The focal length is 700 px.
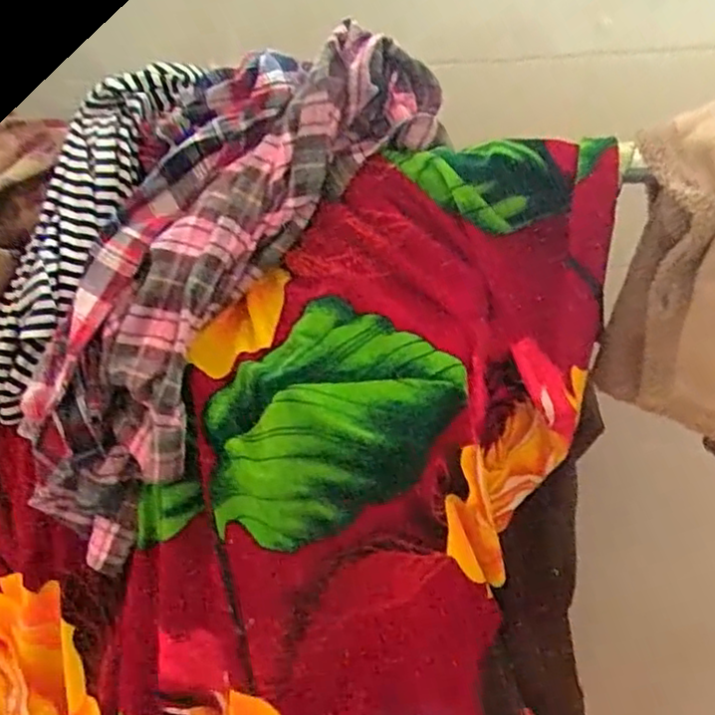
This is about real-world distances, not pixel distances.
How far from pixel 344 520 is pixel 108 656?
0.36 m

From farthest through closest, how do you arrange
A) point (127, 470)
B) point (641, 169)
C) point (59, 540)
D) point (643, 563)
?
point (643, 563) > point (59, 540) > point (127, 470) > point (641, 169)

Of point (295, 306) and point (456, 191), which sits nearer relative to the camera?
point (456, 191)

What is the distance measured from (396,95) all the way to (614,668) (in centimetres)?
103.9

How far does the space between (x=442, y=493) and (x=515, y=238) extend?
25.4 cm

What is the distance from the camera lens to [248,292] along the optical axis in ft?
2.12

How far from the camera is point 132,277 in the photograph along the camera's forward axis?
2.044 ft

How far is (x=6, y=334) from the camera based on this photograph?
0.69 metres

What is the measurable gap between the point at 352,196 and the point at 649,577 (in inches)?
34.87

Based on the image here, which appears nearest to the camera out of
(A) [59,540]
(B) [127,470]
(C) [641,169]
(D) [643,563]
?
(C) [641,169]

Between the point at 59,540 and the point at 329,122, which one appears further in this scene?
the point at 59,540

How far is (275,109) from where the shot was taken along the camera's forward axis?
64.7 centimetres

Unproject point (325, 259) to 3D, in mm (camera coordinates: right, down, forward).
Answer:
(-32, -96, 680)

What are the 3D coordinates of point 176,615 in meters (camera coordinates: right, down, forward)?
(-0.172, 0.246, 0.663)

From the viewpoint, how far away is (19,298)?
689 mm

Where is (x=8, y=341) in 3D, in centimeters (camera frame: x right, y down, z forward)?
(-34.5, -1.6, 68.9)

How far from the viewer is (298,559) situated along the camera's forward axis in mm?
598

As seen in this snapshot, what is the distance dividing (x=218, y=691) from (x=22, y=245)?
0.49 m

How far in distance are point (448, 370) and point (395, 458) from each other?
8.7cm

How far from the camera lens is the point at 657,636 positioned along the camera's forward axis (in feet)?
3.88

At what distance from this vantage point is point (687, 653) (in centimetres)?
116.9

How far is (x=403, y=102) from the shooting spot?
2.193ft
